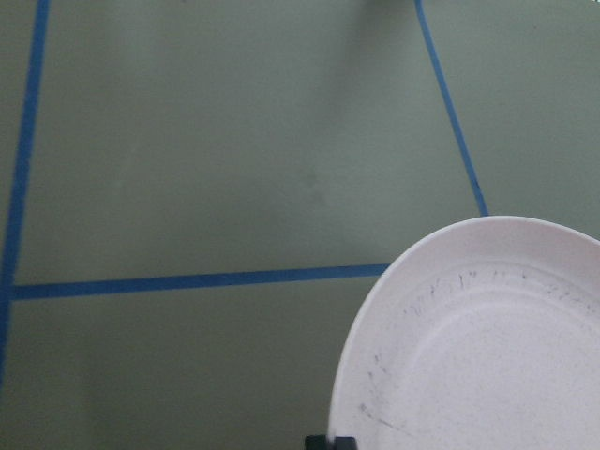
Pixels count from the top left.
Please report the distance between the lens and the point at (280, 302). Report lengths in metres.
0.315 m.
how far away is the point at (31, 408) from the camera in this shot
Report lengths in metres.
0.250 m.
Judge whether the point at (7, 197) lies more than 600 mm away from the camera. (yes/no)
No.
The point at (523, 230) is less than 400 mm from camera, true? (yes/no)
Yes.
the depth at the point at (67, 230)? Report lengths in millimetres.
290 mm.
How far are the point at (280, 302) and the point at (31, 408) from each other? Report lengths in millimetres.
163 mm.
